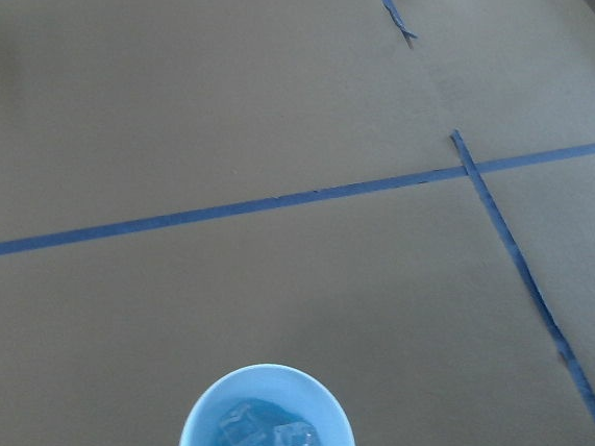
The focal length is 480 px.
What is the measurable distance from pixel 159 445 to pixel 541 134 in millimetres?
393

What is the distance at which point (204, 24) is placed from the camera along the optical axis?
1.504ft

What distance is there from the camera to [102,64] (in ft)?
1.388

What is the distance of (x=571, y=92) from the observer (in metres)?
0.461

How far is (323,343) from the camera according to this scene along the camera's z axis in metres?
0.323

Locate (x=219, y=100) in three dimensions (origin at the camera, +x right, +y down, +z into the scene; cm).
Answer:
(-6.7, -10.5, 41.5)

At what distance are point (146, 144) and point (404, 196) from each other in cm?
21.0

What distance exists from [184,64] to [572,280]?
1.198ft

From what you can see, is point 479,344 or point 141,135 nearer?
point 479,344

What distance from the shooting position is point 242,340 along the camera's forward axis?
320 millimetres

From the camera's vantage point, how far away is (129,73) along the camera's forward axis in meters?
0.421

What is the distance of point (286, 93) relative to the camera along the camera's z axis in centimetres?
42.7

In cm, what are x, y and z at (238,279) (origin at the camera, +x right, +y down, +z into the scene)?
(-4.2, 4.0, 33.9)

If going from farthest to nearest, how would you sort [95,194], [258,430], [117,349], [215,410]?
[95,194]
[117,349]
[258,430]
[215,410]

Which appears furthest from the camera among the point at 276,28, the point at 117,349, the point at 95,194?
the point at 276,28

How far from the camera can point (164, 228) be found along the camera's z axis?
13.89 inches

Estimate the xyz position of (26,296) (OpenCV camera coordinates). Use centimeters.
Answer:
(-17.9, 4.9, 32.0)

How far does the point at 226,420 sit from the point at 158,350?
3.11 inches

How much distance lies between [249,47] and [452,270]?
0.887 feet

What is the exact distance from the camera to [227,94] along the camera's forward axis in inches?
16.52

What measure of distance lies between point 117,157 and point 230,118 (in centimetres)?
9.7

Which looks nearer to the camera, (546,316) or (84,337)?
(84,337)

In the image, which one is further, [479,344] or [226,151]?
[226,151]
